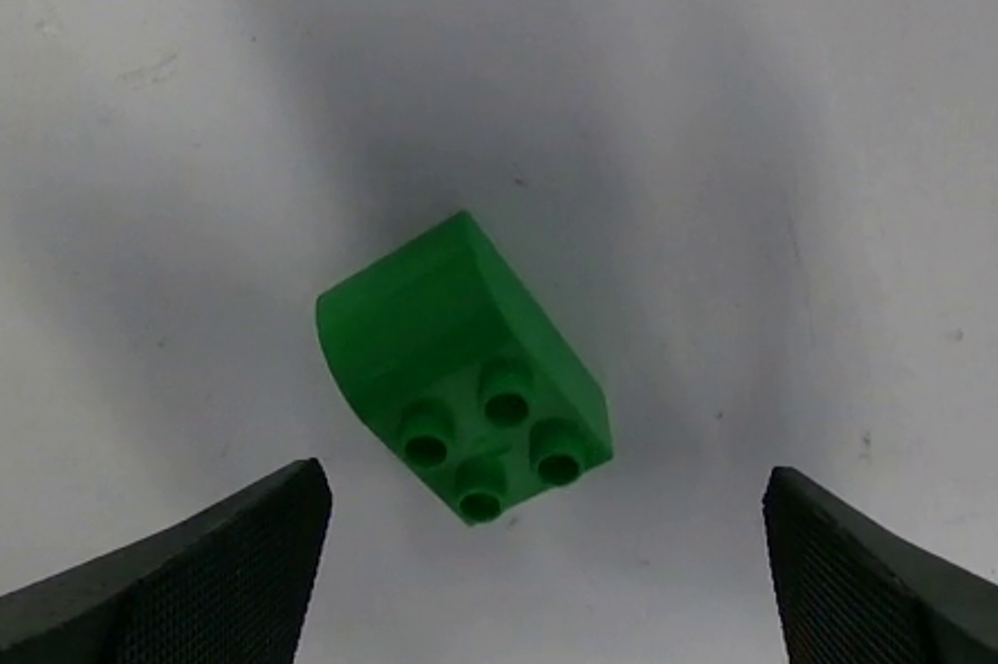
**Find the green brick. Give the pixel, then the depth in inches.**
(x=456, y=335), 5.4in

